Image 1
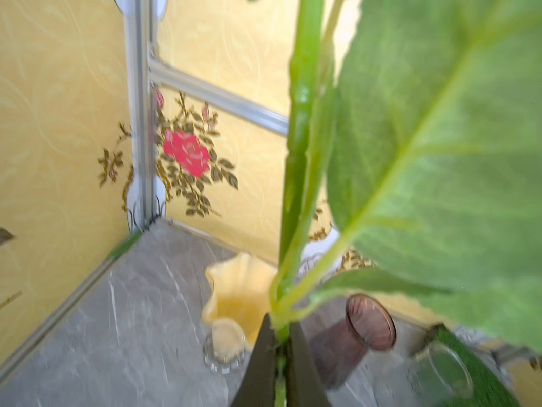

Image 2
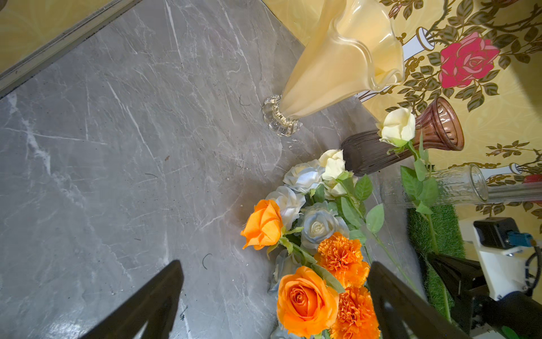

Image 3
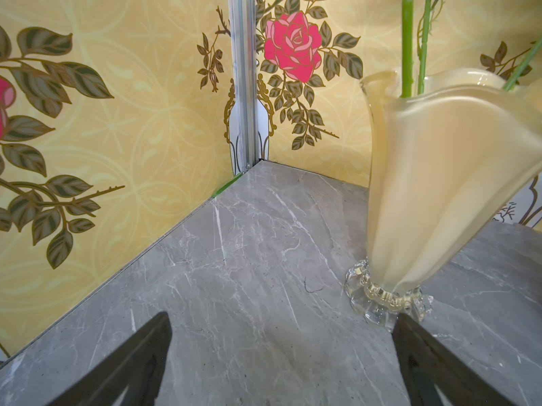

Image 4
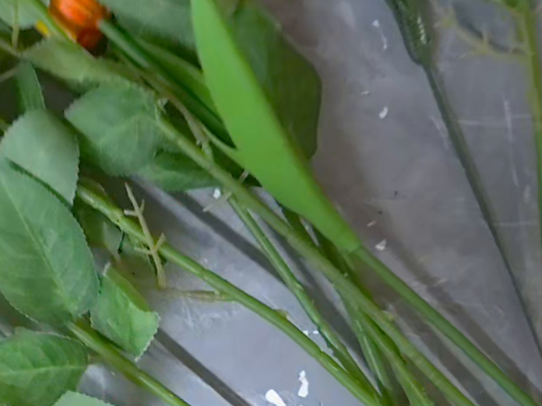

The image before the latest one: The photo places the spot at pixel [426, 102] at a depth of 12.4 centimetres.
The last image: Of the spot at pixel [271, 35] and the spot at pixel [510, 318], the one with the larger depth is the spot at pixel [510, 318].
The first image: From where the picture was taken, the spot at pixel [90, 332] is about 46.5 centimetres away.
